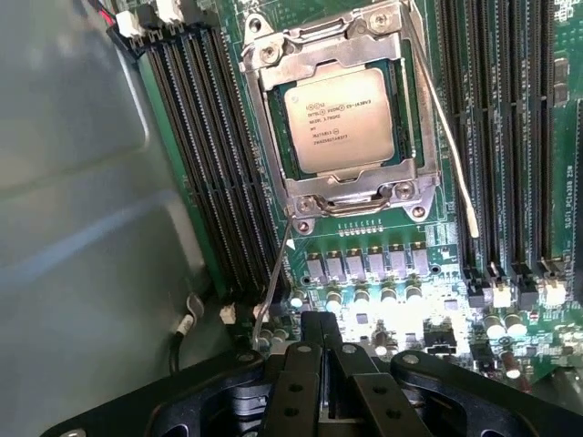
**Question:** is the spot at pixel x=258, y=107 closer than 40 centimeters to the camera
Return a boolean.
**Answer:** true

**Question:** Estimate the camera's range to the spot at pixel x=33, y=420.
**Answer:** It's roughly 11.4 centimeters from the lens.

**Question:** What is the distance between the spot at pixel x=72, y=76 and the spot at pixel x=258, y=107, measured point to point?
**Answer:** Close to 7.6 centimeters.

